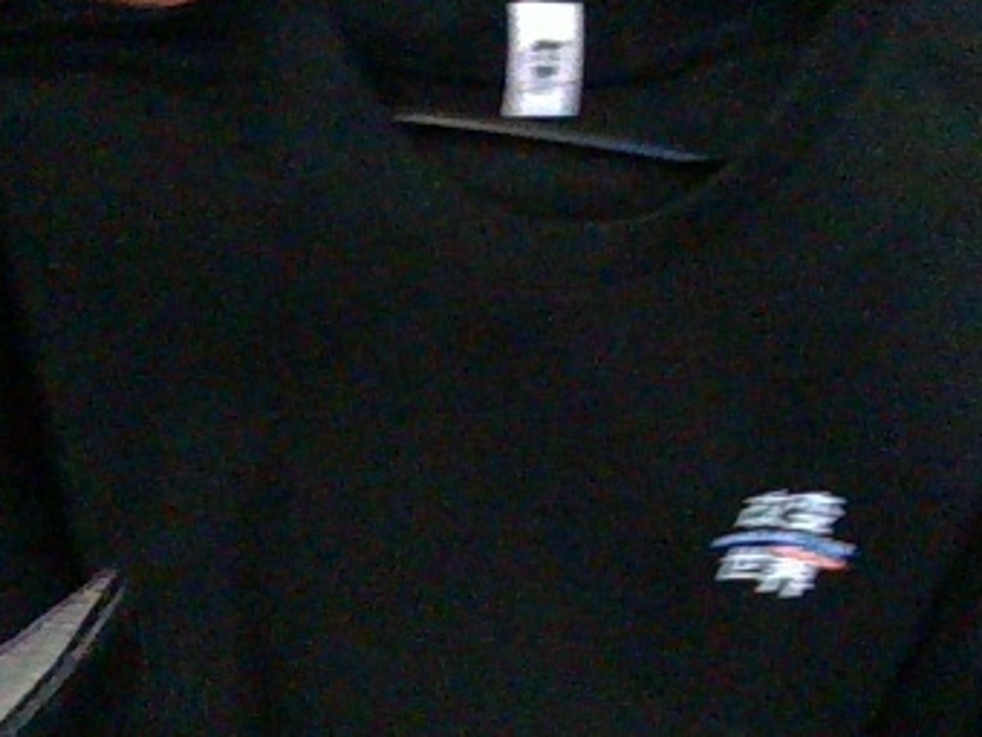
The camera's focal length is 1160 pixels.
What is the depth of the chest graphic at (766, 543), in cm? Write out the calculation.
True size ≈ 4.2 cm
Opposite edges: (715, 540), (856, 549)
Size in the image = √((856 − 715)² + (549 − 540)²) = 141 px
Depth = focal length × true size ÷ size in the image = 1160 × 4.2 ÷ 141 = 34.6 cm
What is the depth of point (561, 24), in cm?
29.6
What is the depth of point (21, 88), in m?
0.29
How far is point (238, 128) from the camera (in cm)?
29.1
